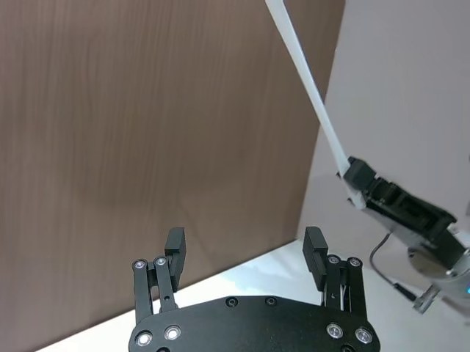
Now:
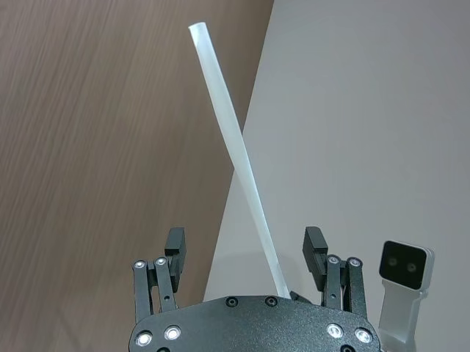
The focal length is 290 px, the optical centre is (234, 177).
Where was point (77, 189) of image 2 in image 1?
[179, 104]
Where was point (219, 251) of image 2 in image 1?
[313, 170]
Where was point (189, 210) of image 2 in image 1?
[279, 127]
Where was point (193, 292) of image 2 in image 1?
[289, 206]
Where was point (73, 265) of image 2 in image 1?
[183, 167]
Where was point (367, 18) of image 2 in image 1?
out of view
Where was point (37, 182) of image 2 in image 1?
[149, 97]
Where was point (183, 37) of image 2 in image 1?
out of view
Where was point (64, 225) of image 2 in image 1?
[173, 134]
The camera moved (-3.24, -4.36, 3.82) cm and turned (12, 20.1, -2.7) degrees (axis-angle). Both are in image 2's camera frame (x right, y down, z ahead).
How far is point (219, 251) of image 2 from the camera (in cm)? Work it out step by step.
Match in image 1: (313, 170)
Lens distortion: small
With the camera's turn undone = (313, 170) rotated by (-12, -20.1, 2.7) degrees = (208, 233)
Disparity in y = 233 - 251 = -18 px
Pixels from centre = 233 - 177 = 56 px
Depth = (focal length * move down - pixels from centre * move ahead) / disparity = (290 * (-4.36) - 56 * 3.82) / (-18) = (-1264.4 - 213.92) / (-18) = -1478.32 / (-18) = 82.1 cm
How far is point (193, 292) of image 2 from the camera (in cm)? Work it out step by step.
Match in image 1: (289, 206)
Lens distortion: small
With the camera's turn undone = (289, 206) rotated by (-12, -20.1, 2.7) degrees = (183, 270)
Disparity in y = 270 - 292 = -22 px
Pixels from centre = 270 - 177 = 93 px
Depth = (focal length * move down - pixels from centre * move ahead) / disparity = (290 * (-4.36) - 93 * 3.82) / (-22) = (-1264.4 - 355.26) / (-22) = -1619.66 / (-22) = 73.6 cm
